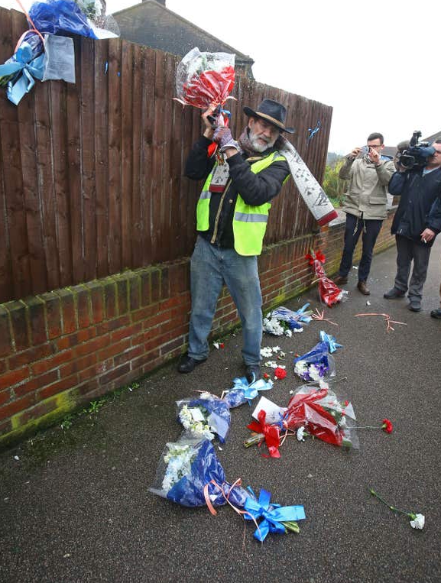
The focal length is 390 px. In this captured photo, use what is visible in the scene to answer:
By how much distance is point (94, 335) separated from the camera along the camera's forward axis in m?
2.57

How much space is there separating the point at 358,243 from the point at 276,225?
3.08m

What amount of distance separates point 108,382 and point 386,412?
2098mm

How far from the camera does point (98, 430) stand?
2506mm

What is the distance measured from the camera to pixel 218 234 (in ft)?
9.33

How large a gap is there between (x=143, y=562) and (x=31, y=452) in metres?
0.97

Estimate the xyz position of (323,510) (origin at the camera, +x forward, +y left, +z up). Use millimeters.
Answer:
(2089, -555, -1177)

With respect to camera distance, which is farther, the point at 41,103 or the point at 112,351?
the point at 112,351

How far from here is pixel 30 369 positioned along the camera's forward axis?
2240mm

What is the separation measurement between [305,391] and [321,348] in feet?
2.52

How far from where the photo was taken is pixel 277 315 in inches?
171

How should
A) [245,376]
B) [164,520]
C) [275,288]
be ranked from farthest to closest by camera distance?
[275,288] > [245,376] > [164,520]

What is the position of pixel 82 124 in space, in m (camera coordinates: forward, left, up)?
(2.22, 0.79, 0.96)

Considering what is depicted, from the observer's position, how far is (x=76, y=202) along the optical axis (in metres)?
2.31

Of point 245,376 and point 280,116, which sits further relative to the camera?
point 245,376

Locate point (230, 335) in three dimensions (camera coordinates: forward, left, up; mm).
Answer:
(3936, -101, -443)

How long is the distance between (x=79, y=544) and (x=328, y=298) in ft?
13.0

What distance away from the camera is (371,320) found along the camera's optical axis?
4.69 metres

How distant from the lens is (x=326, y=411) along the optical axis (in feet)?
8.88

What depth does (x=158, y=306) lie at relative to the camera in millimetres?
2993

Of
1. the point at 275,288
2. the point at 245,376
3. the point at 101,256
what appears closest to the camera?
the point at 101,256

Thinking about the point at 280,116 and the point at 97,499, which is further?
the point at 280,116

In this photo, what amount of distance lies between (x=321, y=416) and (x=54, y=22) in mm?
2770
